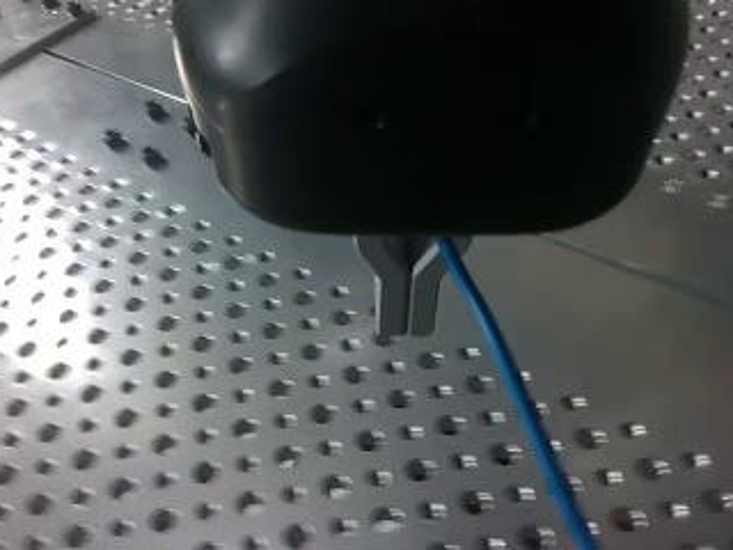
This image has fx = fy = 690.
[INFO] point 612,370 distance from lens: 245 millimetres
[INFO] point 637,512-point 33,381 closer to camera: Point 637,512
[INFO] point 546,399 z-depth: 239 millimetres
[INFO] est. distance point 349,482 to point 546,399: 73 millimetres
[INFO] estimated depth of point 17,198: 347 millimetres
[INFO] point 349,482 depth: 225 millimetres
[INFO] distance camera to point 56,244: 320 millimetres
